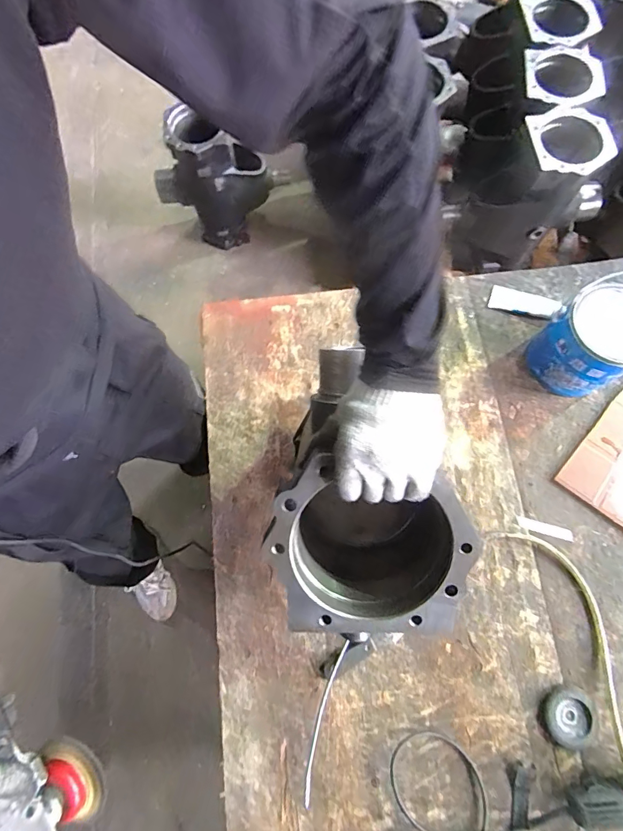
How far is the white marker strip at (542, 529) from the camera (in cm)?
77.7
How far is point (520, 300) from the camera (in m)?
0.880
